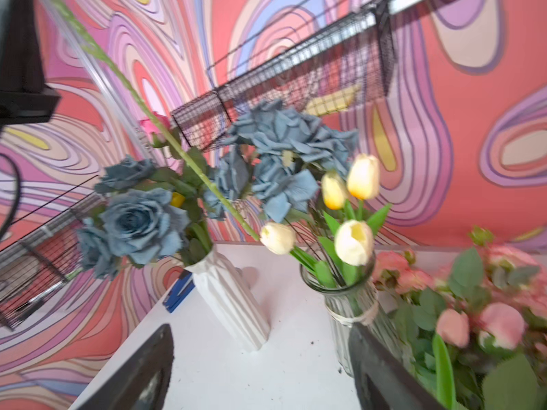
From the image, estimate how long the tulip near (364, 174) really is. Measure in inches. A rough figure will do. Answer in JSON.
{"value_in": 2}
Can you tell how far the green leaf near (510, 386) is from the camera? Measure in inches. A rough figure will do. Answer in JSON.
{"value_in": 10}
Which object lies further away from the lens, the tulip near (364, 174) or the white vase? Answer in JSON.
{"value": "white vase"}
